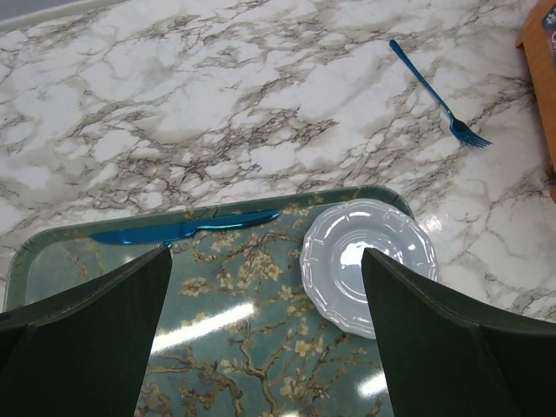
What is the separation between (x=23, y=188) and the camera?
41.2 cm

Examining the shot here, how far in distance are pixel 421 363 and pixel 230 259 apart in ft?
1.008

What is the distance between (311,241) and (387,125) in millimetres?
204

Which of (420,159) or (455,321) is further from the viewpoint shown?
(420,159)

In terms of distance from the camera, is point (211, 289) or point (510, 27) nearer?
point (211, 289)

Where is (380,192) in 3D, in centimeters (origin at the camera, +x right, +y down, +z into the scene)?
(11.9, -2.4, 40.1)

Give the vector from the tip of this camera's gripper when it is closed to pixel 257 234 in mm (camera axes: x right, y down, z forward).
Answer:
(-20, 6, 242)

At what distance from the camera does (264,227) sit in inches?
15.53

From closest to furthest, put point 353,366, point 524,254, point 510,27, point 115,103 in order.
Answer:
1. point 353,366
2. point 524,254
3. point 115,103
4. point 510,27

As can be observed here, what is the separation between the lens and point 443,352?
0.248 ft

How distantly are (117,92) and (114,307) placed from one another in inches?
17.62

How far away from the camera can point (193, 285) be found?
36.9 cm

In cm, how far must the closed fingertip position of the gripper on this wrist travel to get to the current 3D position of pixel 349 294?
23.5

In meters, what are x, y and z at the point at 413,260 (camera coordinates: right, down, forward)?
(0.146, 0.052, 0.371)

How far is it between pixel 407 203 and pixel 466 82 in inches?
9.18

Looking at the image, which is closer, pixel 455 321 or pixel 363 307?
pixel 455 321

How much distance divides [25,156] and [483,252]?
57.4 cm

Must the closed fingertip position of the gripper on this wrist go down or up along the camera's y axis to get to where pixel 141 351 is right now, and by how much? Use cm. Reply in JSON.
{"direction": "down", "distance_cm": 3.0}

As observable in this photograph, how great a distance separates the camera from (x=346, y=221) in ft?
1.249

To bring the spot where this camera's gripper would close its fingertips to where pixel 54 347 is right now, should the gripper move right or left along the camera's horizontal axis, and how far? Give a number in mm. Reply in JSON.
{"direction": "left", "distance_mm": 43}

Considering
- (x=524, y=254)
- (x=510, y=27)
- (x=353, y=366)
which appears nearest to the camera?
(x=353, y=366)

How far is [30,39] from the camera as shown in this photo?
1.622 ft

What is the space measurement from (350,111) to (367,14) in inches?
7.45

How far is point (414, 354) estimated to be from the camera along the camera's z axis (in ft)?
0.302

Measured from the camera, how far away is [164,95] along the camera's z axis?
0.464m

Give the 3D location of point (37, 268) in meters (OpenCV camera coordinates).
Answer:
(-0.269, 0.062, 0.373)

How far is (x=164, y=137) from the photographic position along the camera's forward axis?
1.446 ft
